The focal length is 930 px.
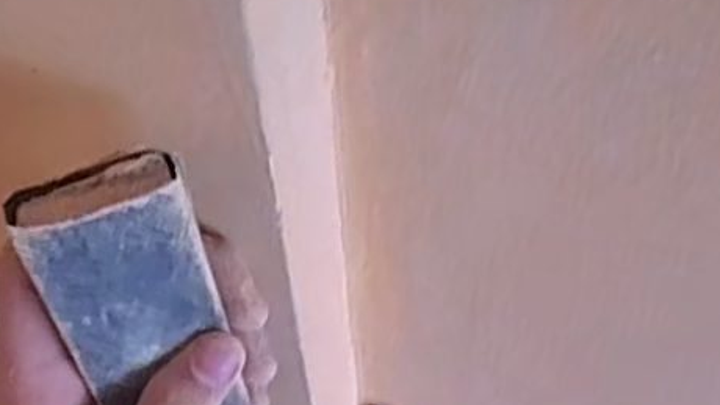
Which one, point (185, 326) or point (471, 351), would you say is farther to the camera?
point (471, 351)

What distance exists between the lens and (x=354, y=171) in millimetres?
314

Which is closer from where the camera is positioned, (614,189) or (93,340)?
(93,340)

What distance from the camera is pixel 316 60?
0.28m

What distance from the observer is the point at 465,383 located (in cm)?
40.6

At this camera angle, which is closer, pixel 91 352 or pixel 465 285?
pixel 91 352

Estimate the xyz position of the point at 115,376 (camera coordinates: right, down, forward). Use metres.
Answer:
(-0.069, 0.049, 0.255)

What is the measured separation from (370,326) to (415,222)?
0.07 m

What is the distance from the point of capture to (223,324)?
10.27 inches

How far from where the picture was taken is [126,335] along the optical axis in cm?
24.7

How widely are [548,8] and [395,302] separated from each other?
15.8cm

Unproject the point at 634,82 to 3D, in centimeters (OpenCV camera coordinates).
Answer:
(7.3, -3.2, 25.5)

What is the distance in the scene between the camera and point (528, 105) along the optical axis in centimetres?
27.3

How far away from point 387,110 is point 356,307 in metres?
0.12

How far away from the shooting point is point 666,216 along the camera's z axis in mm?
289

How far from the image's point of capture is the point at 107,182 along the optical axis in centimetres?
22.3

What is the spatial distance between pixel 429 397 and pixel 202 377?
0.615 ft

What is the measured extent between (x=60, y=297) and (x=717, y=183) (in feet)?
0.61

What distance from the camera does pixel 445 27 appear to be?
0.852 feet

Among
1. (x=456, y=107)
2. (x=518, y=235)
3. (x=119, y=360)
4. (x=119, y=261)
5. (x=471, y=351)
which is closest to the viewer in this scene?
(x=119, y=261)

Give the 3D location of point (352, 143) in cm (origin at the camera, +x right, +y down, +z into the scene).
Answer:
(-0.2, -1.9, 30.3)

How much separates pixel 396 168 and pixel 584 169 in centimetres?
6.0

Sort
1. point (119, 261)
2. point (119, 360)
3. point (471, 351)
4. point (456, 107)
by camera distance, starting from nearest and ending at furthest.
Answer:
1. point (119, 261)
2. point (119, 360)
3. point (456, 107)
4. point (471, 351)
